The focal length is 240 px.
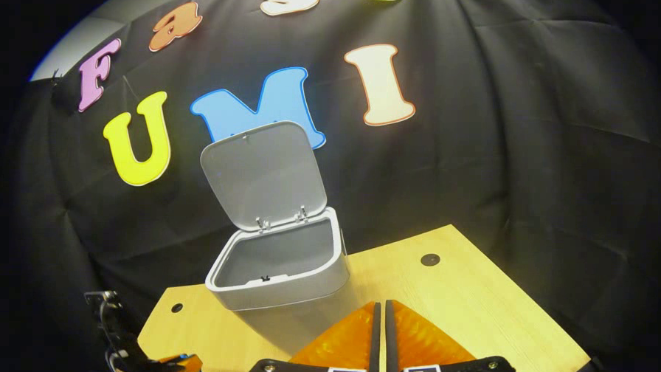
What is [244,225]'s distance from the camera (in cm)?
44.5

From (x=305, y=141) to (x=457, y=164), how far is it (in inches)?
23.09

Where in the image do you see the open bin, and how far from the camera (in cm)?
(279, 265), 46.9 cm

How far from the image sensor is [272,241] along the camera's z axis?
0.447m

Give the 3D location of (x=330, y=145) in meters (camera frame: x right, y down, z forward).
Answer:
(-0.004, -0.139, 0.706)

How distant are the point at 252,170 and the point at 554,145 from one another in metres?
0.828

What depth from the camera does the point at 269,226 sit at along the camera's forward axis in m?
0.442

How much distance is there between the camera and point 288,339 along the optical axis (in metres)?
0.315

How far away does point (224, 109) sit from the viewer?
63.8cm

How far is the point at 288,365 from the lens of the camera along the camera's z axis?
6.4 centimetres

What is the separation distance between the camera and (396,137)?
721 mm

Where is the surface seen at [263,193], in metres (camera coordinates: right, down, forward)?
(-0.125, 0.013, 0.428)

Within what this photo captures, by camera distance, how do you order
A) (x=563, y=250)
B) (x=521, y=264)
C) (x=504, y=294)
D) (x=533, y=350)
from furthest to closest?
1. (x=521, y=264)
2. (x=563, y=250)
3. (x=504, y=294)
4. (x=533, y=350)

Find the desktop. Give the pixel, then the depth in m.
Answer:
[475,309], 0.376 m

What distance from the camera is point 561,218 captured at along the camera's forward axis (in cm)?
48.9

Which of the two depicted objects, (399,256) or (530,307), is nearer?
(530,307)

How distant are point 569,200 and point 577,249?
0.682 feet

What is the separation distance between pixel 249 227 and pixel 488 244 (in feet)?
2.934

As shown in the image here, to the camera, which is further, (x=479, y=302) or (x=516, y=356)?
(x=479, y=302)
